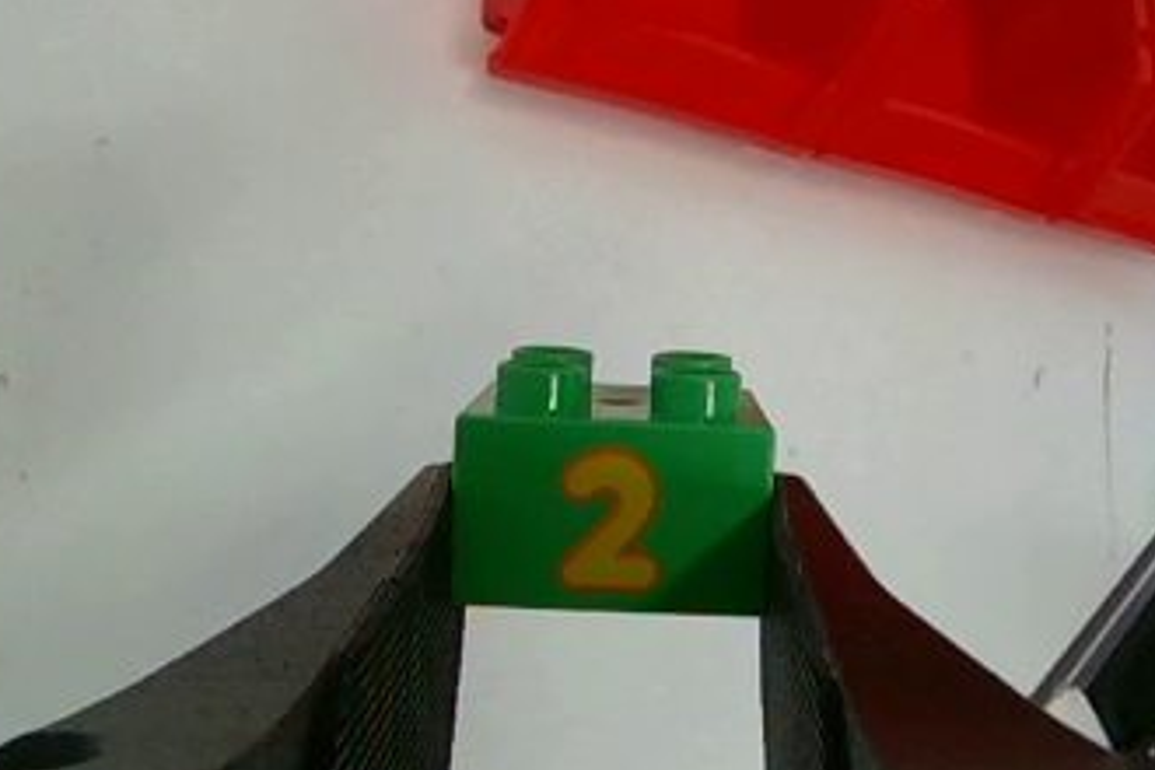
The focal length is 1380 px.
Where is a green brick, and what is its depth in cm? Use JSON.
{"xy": [610, 498], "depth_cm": 13.8}
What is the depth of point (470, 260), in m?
0.399
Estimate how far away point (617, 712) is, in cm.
40.3
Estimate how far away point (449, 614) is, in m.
0.131
